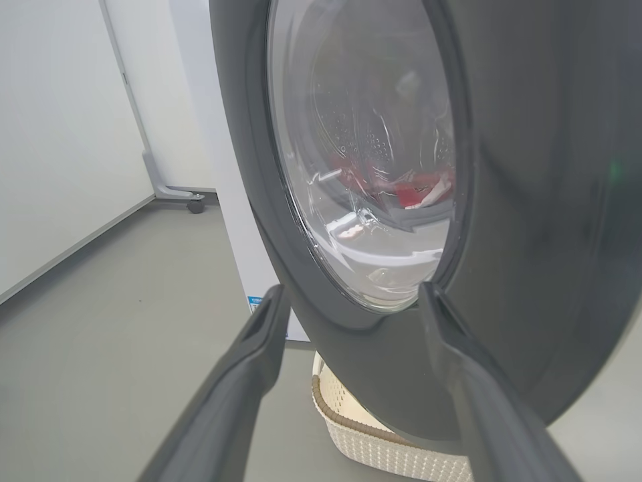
Determine whether point [27, 436] or point [126, 88] is closer to the camera.
point [27, 436]
Find how much deeper point [14, 323] is than point [366, 465] in this image. Report lengths in m. Just the number.
0.328
What is the depth value of point [227, 205]? Report lengths in m. Just the number.
0.534
depth from camera for point [131, 383]
Report lengths in m. Just the number.
0.631
What is the direct line distance between point [126, 88] and point [14, 323]? Report lengths in m. Just the number.
0.727
